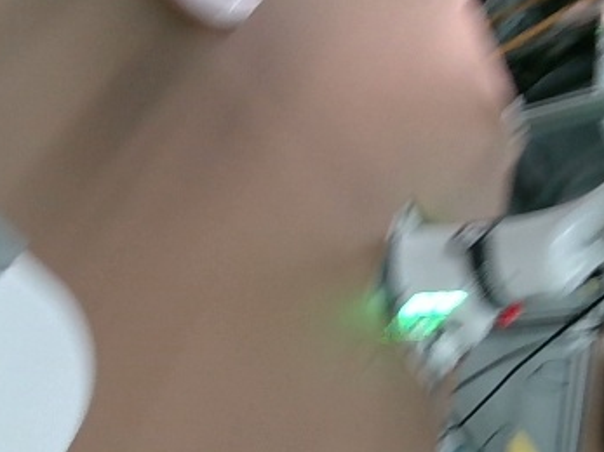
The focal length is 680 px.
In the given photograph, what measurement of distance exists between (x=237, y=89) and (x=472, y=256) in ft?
1.304

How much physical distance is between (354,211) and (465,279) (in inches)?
7.19

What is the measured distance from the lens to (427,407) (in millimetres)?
1004

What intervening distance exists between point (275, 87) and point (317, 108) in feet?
0.288

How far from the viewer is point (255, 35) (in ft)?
2.751

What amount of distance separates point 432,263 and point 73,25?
1.871 ft

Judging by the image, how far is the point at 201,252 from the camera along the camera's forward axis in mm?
687

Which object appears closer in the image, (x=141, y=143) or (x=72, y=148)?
(x=72, y=148)

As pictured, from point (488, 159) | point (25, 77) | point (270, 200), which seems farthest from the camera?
point (488, 159)

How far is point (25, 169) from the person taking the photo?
1.802ft

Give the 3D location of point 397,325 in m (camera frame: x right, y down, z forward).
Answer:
(0.140, 0.147, 0.976)

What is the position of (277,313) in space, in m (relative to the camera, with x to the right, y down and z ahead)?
(-0.028, 0.101, 0.765)

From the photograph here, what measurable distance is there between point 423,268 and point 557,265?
0.604 feet

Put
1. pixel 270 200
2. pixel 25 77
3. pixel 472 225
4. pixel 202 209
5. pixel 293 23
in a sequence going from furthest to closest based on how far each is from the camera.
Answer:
pixel 472 225, pixel 293 23, pixel 270 200, pixel 202 209, pixel 25 77

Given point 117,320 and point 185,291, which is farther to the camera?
point 185,291

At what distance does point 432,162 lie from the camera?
3.857 ft

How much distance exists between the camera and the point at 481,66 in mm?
1471

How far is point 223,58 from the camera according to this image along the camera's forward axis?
780 millimetres

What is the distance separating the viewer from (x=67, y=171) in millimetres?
581

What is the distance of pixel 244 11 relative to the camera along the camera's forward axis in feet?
2.683

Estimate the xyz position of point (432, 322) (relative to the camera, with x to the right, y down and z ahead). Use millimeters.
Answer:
(188, 140, 967)

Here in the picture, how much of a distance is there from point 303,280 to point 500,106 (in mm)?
890

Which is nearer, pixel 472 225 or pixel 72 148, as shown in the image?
pixel 72 148
